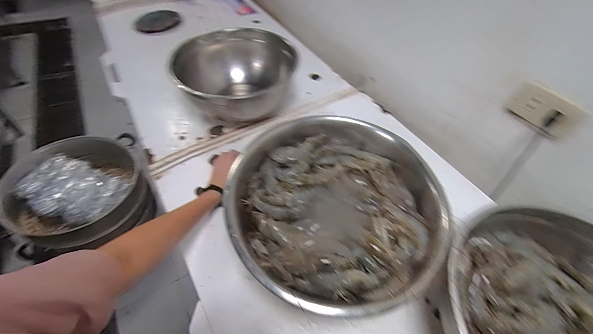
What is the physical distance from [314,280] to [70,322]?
0.272 meters

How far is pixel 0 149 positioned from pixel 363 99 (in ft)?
8.077

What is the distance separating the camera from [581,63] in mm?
486

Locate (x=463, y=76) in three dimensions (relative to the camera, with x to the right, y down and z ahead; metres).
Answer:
(0.428, -0.233, 0.683)

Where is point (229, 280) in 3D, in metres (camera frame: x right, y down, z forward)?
(-0.123, 0.209, 0.490)

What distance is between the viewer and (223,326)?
457 mm

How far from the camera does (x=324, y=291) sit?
1.240ft

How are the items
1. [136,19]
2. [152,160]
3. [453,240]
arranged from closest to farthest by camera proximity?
[453,240], [152,160], [136,19]

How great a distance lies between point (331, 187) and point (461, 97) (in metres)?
0.492

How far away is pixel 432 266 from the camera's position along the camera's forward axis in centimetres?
38.2

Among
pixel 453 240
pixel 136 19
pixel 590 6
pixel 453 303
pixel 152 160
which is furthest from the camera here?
pixel 136 19

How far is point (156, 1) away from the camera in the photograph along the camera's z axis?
1.304m

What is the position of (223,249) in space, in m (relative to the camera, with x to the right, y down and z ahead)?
(-0.145, 0.163, 0.524)

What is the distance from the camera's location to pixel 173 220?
45.9 centimetres

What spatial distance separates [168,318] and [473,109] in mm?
1508

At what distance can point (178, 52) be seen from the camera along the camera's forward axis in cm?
76.2

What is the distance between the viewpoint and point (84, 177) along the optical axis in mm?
1312

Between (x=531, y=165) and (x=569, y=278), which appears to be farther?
(x=531, y=165)

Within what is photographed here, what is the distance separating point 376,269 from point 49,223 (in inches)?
62.38

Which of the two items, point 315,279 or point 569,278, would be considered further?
point 569,278

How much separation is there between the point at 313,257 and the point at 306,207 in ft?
0.291

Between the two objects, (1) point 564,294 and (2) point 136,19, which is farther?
(2) point 136,19

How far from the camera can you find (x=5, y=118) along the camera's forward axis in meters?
1.990
